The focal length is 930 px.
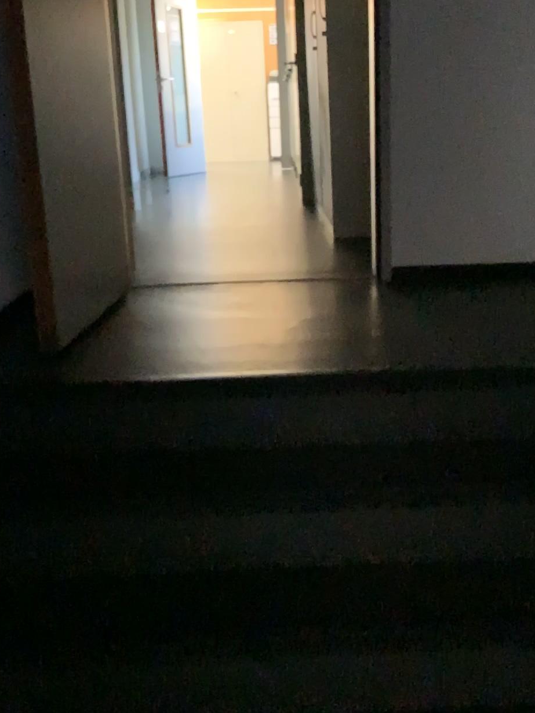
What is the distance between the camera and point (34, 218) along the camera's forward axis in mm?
2762

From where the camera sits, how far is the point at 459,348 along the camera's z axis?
2348mm

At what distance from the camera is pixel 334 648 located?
5.61 ft

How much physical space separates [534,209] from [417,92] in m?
0.59

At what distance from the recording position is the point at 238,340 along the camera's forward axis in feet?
8.25

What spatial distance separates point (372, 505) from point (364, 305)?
1.05 metres

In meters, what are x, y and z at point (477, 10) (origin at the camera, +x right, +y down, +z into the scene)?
(0.71, -1.17, 3.10)

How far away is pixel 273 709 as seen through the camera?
174 centimetres

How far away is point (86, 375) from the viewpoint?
7.35 feet

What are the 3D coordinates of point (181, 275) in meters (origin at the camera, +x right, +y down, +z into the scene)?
(-0.31, -0.30, 3.47)

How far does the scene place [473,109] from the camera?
10.5 ft

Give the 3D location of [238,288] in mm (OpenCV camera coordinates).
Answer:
(-100, -237, 3246)

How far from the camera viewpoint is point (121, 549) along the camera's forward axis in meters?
1.96

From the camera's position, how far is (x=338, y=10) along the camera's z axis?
4409mm
